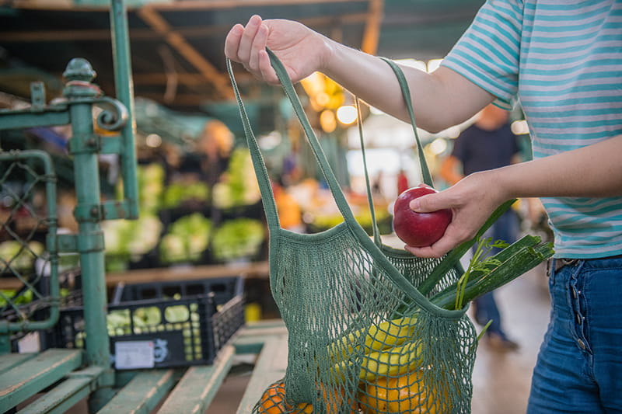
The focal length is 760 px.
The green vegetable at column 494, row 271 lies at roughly 1.12 m from the camera.
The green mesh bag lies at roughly 1.04 m from the camera.
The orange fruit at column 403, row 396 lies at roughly 1.03 m from the camera.
